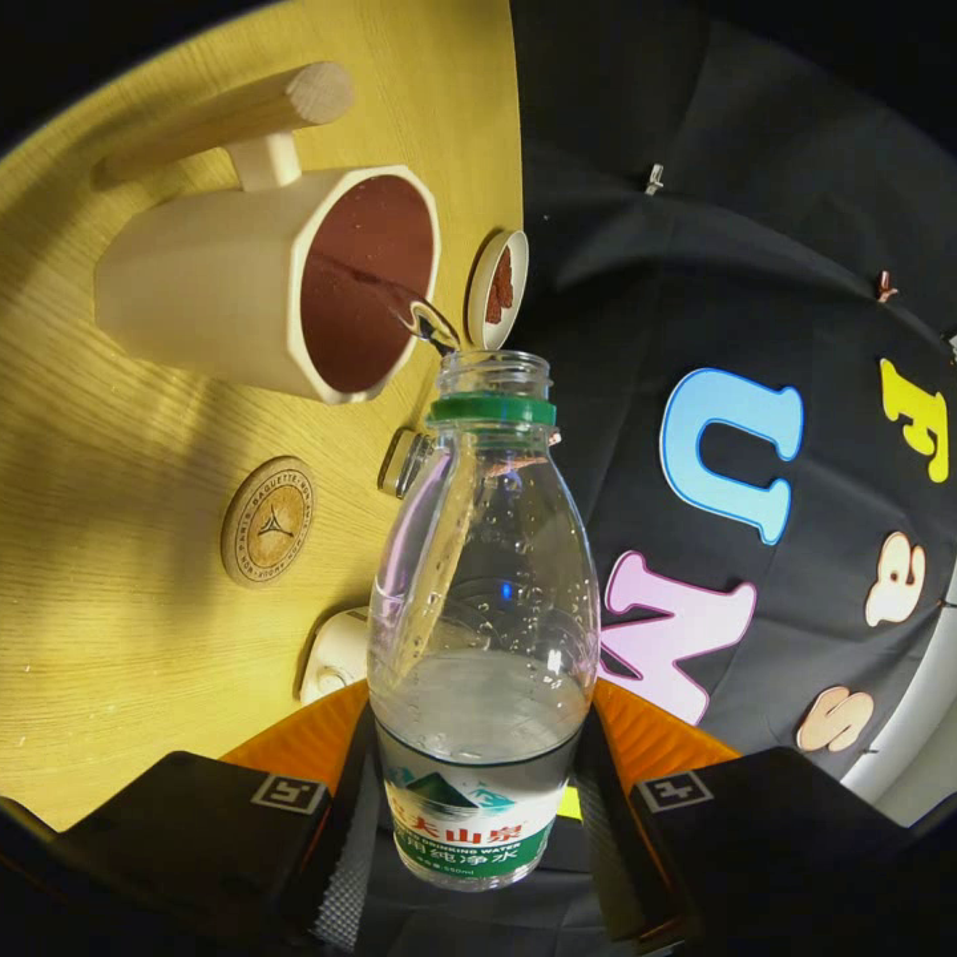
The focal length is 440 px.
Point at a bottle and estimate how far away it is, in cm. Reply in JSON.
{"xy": [481, 598], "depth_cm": 9.3}
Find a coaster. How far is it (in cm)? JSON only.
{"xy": [267, 520], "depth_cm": 26.8}
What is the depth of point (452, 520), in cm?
9.7
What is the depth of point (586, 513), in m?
0.685
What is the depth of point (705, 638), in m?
0.640
